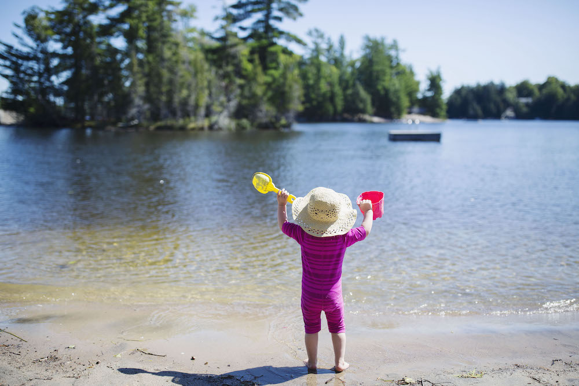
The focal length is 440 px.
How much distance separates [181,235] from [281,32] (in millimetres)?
66969

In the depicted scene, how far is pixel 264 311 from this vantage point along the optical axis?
18.4ft

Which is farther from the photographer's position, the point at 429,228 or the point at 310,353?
the point at 429,228

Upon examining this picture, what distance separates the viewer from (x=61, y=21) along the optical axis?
182ft

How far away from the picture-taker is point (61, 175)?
1805 cm

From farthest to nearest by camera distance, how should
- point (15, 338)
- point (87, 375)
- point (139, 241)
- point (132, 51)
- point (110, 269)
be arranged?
point (132, 51) > point (139, 241) > point (110, 269) > point (15, 338) > point (87, 375)

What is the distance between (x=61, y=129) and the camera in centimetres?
5419

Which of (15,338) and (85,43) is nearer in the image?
(15,338)

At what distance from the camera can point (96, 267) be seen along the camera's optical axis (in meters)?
7.33

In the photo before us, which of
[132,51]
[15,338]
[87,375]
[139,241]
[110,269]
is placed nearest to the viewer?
[87,375]

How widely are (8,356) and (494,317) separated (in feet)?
17.4

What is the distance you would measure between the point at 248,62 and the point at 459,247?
202ft

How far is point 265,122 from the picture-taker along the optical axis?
60312mm

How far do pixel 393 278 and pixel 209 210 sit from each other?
20.8 feet

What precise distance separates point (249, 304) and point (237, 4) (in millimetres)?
69046

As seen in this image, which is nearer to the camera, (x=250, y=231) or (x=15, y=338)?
(x=15, y=338)

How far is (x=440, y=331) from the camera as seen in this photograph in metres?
5.00

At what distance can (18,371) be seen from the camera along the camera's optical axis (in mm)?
3658

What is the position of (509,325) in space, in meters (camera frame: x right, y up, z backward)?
(2.60, -1.57, -5.19)

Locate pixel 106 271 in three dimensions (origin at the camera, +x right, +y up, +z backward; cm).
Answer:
(-297, -128, -713)

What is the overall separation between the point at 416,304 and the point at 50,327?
446 centimetres

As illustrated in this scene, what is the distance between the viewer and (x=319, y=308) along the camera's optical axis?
3.72 metres

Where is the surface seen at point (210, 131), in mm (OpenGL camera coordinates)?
(-9740, 7564, -54156)
